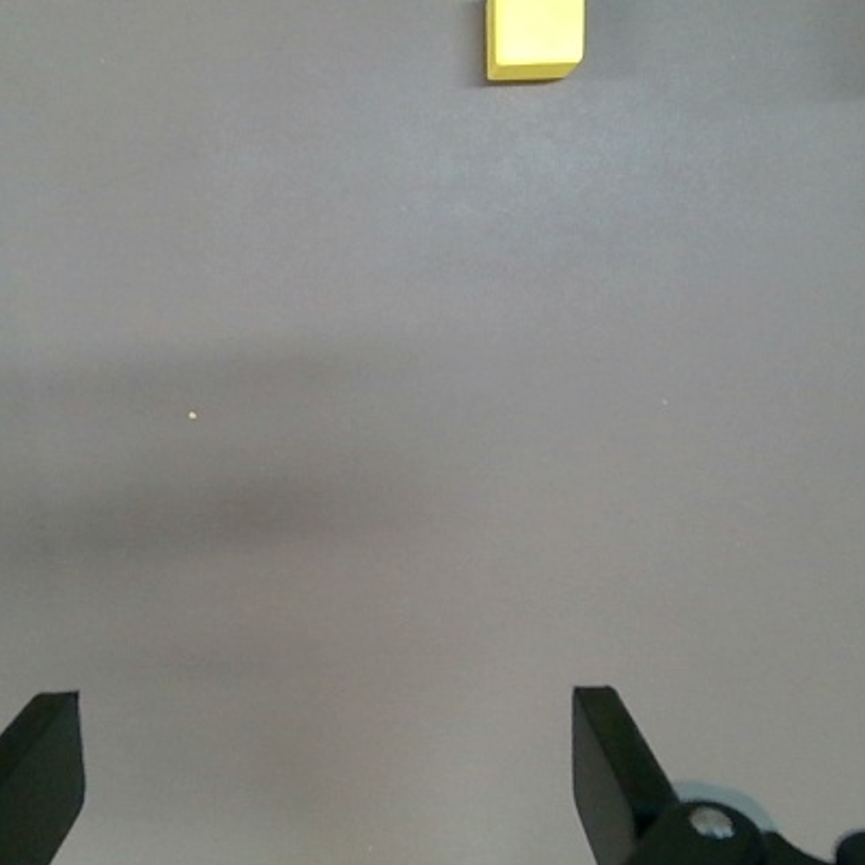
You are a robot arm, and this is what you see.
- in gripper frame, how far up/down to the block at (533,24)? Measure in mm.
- 233 mm up
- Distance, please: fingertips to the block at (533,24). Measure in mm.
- 415 mm
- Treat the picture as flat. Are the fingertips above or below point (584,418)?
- below
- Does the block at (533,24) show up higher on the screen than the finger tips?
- yes
